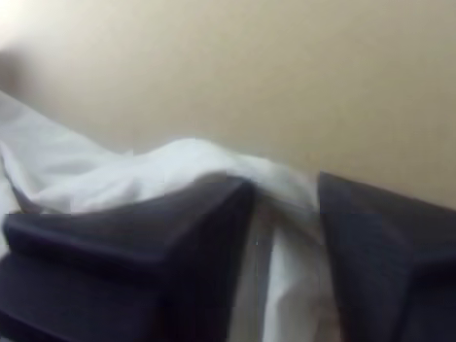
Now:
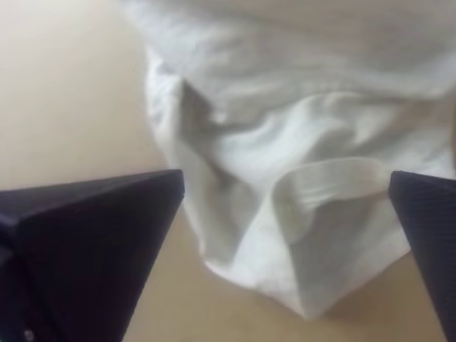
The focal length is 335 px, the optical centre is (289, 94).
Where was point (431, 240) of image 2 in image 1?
on the gripper
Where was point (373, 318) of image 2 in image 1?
out of view
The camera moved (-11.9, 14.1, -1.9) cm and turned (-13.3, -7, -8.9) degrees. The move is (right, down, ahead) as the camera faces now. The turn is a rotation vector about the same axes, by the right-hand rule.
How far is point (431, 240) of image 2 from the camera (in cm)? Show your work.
Same point in image 1: it moves with the camera, so can't triangulate
Depth by eye ≈ 8.0 cm
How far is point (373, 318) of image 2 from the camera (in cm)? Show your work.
Same point in image 1: out of view, so can't triangulate
Depth by eye ≈ 17.8 cm
